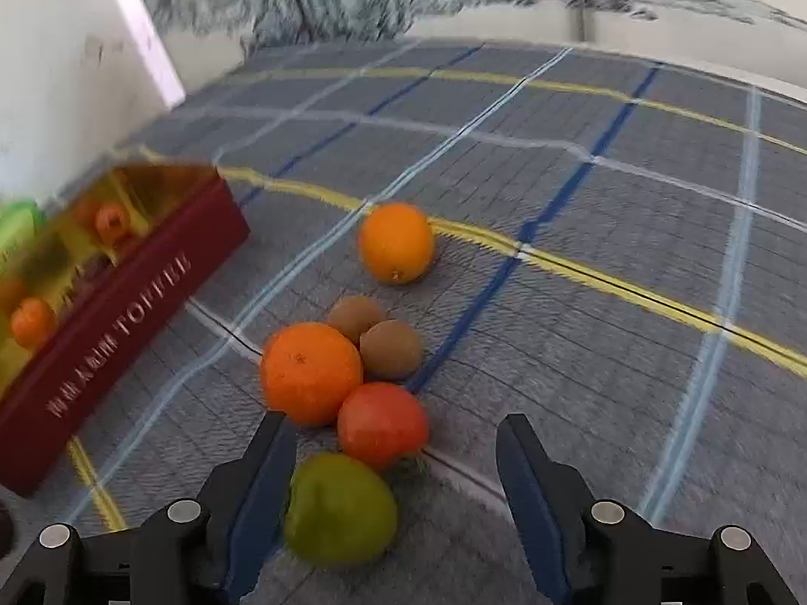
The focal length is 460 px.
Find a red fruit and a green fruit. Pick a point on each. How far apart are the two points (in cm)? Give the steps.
Red fruit: pixel (383, 425), depth: about 14.6 cm
Green fruit: pixel (342, 510), depth: about 12.3 cm
Offset in the image plane: about 2.3 cm
Depth offset = 14.6 - 12.3 = 2.3 cm
Straight-line distance = sqrt(offset in the image plane^2 + depth offset^2) = sqrt(2.3^2 + 2.3^2) = 3.3 cm
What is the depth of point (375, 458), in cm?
14.4
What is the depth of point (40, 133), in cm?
83.3
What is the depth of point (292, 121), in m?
0.424
